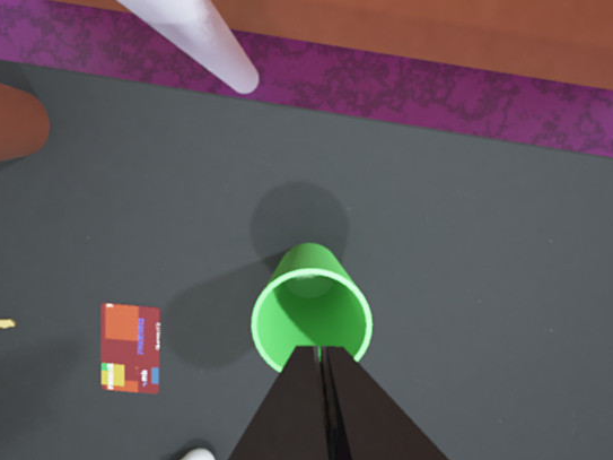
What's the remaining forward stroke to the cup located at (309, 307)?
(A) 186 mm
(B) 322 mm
A

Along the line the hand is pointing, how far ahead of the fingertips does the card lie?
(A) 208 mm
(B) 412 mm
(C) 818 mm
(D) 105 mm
A

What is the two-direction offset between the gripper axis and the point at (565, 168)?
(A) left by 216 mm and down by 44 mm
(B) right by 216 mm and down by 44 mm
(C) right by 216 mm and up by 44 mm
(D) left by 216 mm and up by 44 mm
C

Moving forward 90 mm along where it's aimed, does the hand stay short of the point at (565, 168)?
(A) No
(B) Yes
B

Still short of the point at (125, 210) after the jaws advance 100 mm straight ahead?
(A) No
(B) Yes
B

